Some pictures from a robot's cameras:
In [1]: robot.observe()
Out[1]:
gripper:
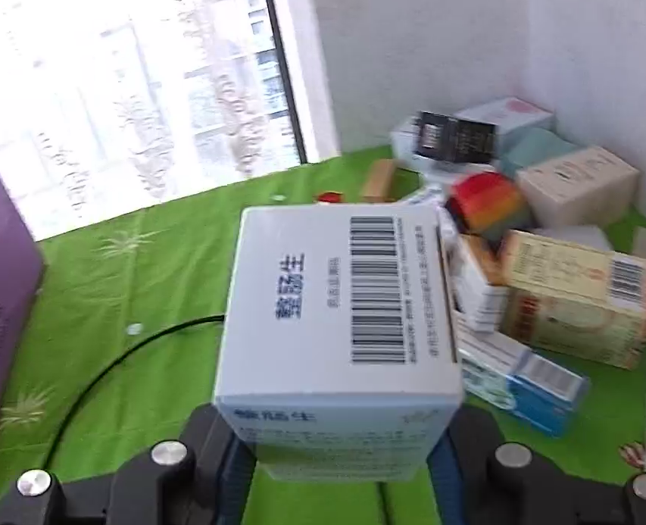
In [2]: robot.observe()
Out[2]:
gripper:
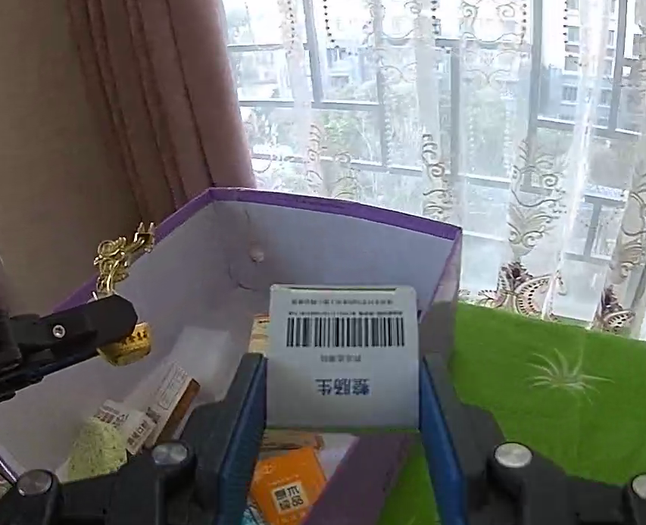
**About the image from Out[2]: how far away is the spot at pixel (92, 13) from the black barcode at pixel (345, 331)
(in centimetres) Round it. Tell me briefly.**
Somewhere around 79 cm.

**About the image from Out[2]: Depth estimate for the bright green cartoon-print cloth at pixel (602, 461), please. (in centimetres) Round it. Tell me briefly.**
27 cm.

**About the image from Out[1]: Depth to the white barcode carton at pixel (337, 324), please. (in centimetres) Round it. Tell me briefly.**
8 cm from the camera.

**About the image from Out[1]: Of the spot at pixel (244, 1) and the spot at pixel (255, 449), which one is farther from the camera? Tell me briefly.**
Probably the spot at pixel (244, 1).

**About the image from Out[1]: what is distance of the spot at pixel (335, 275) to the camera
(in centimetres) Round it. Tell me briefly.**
Roughly 8 cm from the viewpoint.

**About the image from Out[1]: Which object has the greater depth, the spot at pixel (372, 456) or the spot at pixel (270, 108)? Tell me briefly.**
My answer is the spot at pixel (270, 108).

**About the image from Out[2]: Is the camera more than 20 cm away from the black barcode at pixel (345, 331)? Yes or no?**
No

